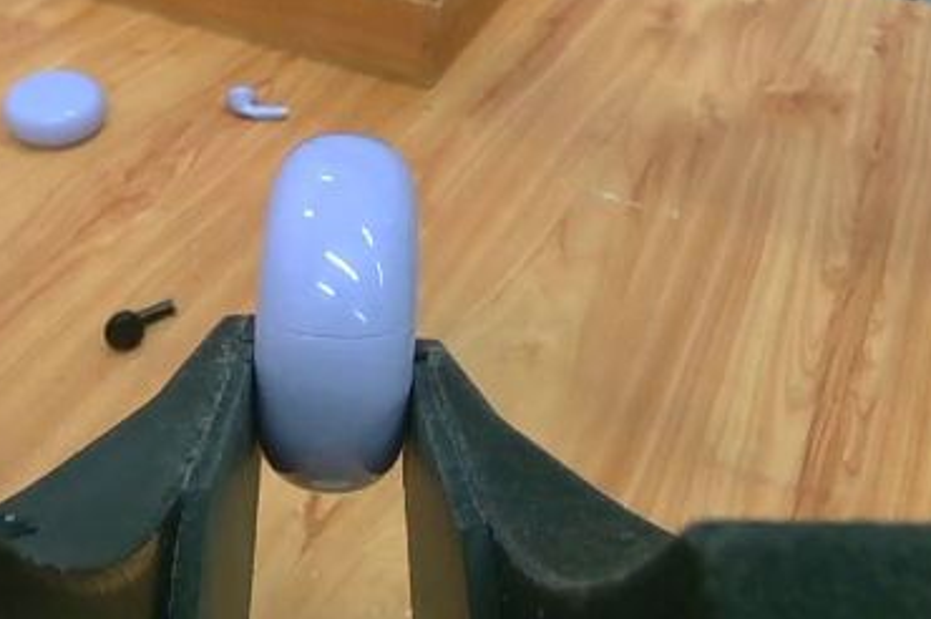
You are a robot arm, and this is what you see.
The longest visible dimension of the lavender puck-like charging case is 4.6 cm.
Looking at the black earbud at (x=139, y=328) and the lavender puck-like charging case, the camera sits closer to the lavender puck-like charging case.
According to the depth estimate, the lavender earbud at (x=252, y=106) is 49.6 cm from the camera.
